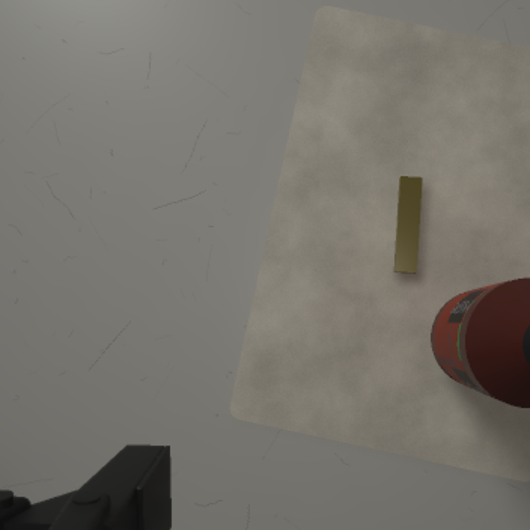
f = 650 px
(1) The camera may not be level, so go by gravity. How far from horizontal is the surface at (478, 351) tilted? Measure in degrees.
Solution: approx. 57°
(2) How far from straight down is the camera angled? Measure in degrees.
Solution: approx. 8°
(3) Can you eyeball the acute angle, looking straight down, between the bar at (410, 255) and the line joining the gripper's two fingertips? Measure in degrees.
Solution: approx. 87°
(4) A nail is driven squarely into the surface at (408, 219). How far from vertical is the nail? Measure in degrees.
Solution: approx. 0°
